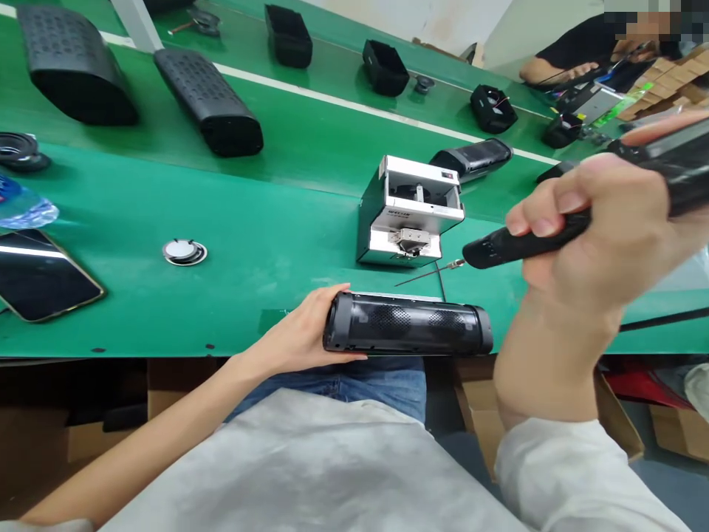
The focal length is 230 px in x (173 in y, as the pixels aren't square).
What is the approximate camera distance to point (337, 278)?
15.70 inches

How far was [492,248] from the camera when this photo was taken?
17.2 cm

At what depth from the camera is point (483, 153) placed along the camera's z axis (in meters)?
0.52

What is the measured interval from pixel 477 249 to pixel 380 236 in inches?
7.50

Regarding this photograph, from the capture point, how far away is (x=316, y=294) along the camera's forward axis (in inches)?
12.22

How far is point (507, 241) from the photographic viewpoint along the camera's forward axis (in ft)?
0.53

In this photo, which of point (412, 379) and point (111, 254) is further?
point (412, 379)

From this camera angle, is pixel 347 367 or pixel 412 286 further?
pixel 347 367

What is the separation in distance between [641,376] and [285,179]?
72.99 inches

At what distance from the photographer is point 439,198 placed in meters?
0.39

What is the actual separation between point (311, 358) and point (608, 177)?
32.3 centimetres

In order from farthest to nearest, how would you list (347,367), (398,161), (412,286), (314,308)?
(347,367), (412,286), (398,161), (314,308)

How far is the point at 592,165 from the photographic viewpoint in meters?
0.10

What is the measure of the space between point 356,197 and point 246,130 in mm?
236

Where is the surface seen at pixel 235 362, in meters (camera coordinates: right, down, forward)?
(-0.140, 0.153, 0.286)

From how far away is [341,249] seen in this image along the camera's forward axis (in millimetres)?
427

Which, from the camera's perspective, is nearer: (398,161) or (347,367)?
(398,161)

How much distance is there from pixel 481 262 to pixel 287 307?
0.28 metres

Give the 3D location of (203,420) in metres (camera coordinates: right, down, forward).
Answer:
(-0.164, 0.224, 0.265)

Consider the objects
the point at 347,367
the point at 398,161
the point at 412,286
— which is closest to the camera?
the point at 398,161

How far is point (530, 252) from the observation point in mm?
156

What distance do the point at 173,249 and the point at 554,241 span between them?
0.43m

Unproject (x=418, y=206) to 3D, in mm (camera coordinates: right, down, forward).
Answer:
(90, -110, 319)
